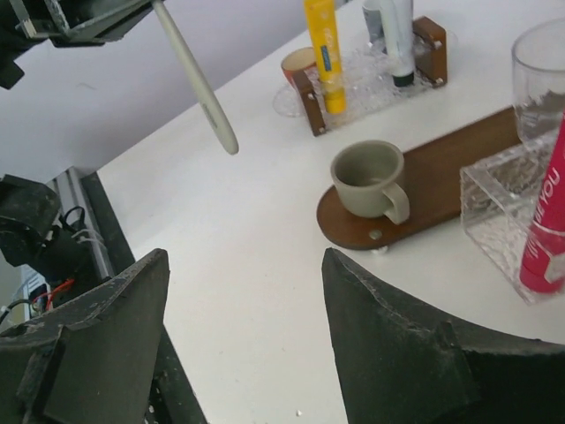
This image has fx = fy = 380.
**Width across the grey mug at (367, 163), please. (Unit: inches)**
2.3

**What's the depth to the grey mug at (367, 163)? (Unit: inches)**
15.0

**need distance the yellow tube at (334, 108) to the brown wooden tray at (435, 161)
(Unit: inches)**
7.0

